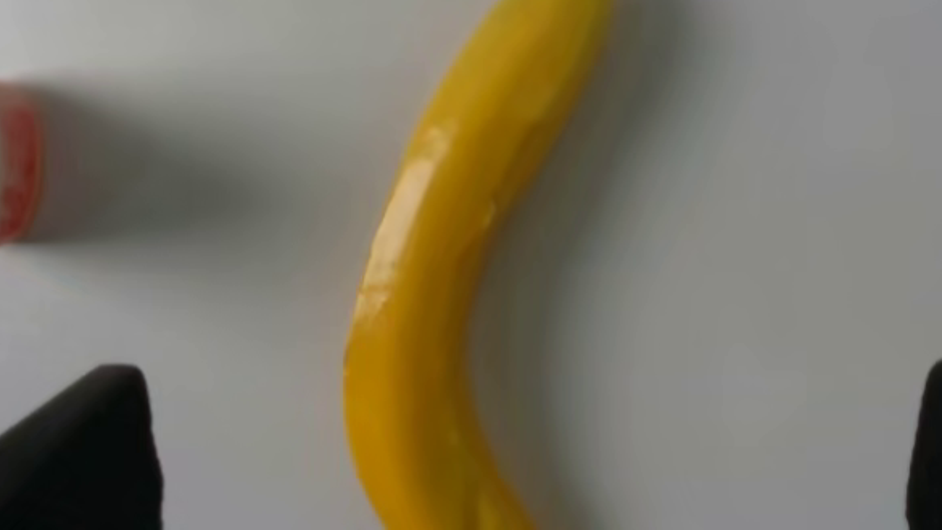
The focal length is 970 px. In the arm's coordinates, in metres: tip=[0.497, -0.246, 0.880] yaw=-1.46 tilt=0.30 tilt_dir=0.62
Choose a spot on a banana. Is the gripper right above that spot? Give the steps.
Banana: at (495, 115)
Where the gripper would land: (593, 181)
Gap right in the picture ≈ -0.025 m
Gap up in the picture ≈ 0.022 m
Picture right, in the arm's axes = (cos(yaw), sin(yaw)) = (cos(-1.46), sin(-1.46)) = (0.111, -0.994)
Picture up, in the arm's axes = (-sin(yaw), cos(yaw)) = (0.994, 0.111)
Move = gap right × picture right + gap up × picture up = -0.025 × (0.111, -0.994) + 0.022 × (0.994, 0.111) = (0.019, 0.027) m
Goal = tip + move = (0.497, -0.246) + (0.019, 0.027) = (0.516, -0.219) m
Length of the move = √(0.019² + 0.027²) = 0.033 m
Lined up (within 0.02 m)? 0.033 ≥ 0.02, so no
